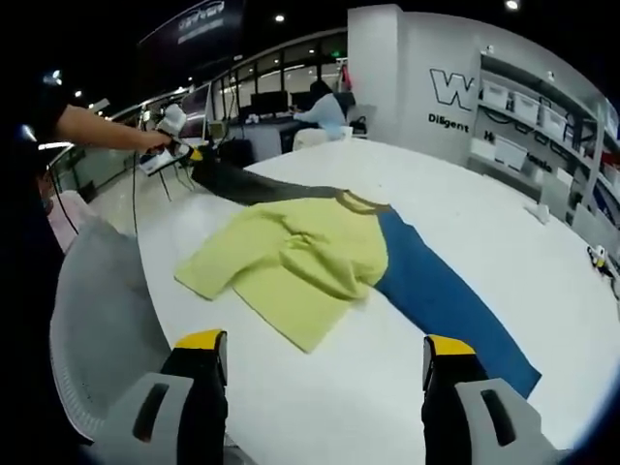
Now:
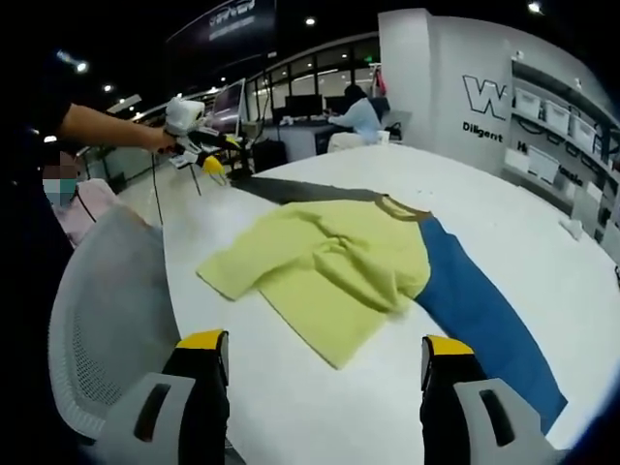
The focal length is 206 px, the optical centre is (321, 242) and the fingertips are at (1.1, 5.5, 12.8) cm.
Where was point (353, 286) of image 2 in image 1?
[316, 278]
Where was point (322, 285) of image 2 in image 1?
[289, 279]
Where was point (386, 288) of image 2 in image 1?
[345, 278]
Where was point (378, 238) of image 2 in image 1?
[339, 233]
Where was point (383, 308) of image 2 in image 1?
[345, 296]
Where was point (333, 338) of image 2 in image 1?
[302, 327]
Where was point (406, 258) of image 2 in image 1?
[365, 249]
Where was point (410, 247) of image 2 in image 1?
[369, 239]
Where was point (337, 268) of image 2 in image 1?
[301, 263]
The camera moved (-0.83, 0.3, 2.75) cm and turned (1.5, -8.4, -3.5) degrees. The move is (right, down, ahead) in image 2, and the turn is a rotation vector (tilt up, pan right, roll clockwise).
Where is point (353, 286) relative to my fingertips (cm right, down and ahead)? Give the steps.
Same point in image 1: (316, 278)
Lens distortion: small
Without the rotation = (316, 278) rotated by (-1.5, 8.4, 3.5) degrees = (344, 284)
Shift in x = 344 - 353 = -9 px, too small to triangulate
Estimated depth ~ 25.1 cm
Right of the camera ~ 4.0 cm
Down from the camera ~ 5.5 cm
Offset = (right, down, depth) - fingertips = (4.0, 5.5, 25.1) - (1.1, 5.5, 12.8) = (2.9, 0.0, 12.3) cm
Is that point where the fingertips would close? no
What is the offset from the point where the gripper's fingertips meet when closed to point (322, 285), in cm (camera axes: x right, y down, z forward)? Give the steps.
Same point in image 1: (289, 279)
Lens distortion: small
Without the rotation = (289, 279) rotated by (-1.5, 8.4, 3.5) degrees = (317, 283)
Shift in x = 317 - 322 = -5 px, too small to triangulate
Estimated depth ~ 26.7 cm
Right of the camera = (x - centre x) * depth / focal length = (322 - 321) * 26.7 / 206 = 0.1 cm
Down from the camera = (y - centre y) * depth / focal length = (285 - 242) * 26.7 / 206 = 5.6 cm
Offset = (right, down, depth) - fingertips = (0.1, 5.6, 26.7) - (1.1, 5.5, 12.8) = (-1.0, 0.1, 13.9) cm
Is that point where the fingertips would close? no
